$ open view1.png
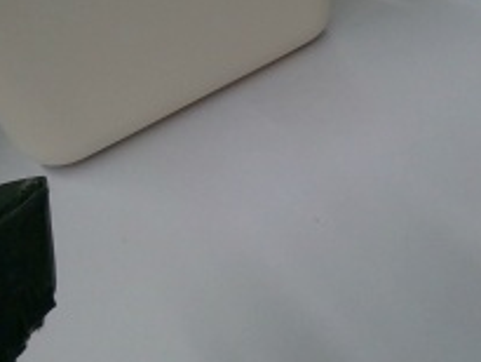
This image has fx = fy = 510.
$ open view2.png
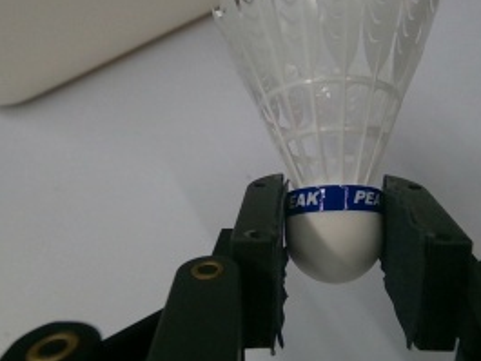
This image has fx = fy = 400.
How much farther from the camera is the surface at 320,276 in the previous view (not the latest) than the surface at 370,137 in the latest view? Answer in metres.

0.162 metres.

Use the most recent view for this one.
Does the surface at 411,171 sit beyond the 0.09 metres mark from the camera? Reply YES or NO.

YES.

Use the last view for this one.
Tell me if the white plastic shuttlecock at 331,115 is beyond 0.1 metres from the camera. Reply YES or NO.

NO.

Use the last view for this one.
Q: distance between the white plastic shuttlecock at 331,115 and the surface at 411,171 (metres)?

Around 0.118 metres.

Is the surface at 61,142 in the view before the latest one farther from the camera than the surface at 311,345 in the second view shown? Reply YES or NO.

YES.

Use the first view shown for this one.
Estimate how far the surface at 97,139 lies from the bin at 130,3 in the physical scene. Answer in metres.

Around 0.087 metres.

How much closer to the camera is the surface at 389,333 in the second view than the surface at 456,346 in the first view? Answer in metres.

0.062 metres.

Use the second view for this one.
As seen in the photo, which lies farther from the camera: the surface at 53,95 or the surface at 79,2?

The surface at 53,95.

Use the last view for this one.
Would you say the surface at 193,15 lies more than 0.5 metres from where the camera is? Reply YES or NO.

NO.

